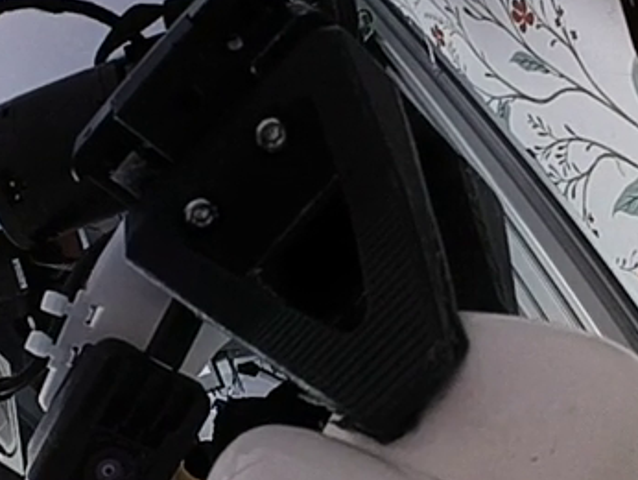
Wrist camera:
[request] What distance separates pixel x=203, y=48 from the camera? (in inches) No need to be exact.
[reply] 5 inches.
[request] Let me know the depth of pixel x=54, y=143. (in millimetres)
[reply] 204 millimetres.
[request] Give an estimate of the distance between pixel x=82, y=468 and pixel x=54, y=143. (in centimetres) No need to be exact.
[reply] 11 centimetres.
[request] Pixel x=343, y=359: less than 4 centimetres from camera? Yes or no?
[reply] No.
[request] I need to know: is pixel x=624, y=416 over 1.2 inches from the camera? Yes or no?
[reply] Yes.
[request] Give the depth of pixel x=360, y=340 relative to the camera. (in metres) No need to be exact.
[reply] 0.09 metres.
